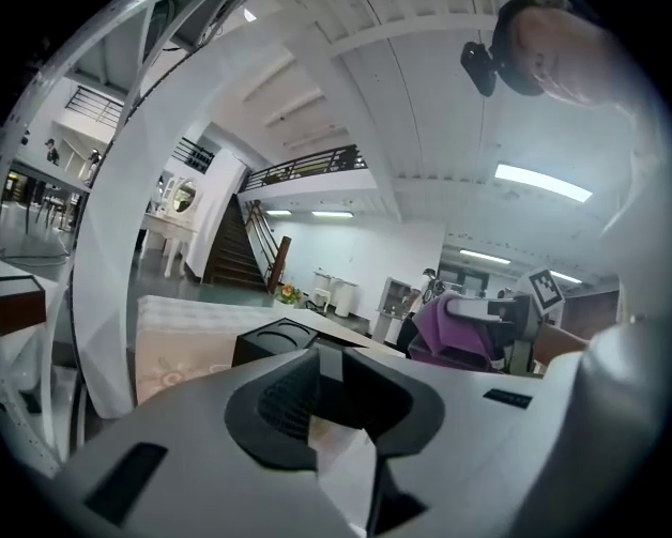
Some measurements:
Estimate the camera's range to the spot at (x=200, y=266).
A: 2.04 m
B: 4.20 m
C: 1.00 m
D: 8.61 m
A
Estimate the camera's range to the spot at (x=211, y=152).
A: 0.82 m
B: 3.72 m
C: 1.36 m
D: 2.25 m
B
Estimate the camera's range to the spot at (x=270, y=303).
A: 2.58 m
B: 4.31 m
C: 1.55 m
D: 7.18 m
A
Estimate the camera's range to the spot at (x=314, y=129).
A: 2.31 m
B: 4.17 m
B
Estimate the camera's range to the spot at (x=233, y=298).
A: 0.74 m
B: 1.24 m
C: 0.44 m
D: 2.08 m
D
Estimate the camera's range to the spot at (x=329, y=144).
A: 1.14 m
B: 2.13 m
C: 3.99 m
C
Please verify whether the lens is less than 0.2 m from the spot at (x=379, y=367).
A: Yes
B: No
A
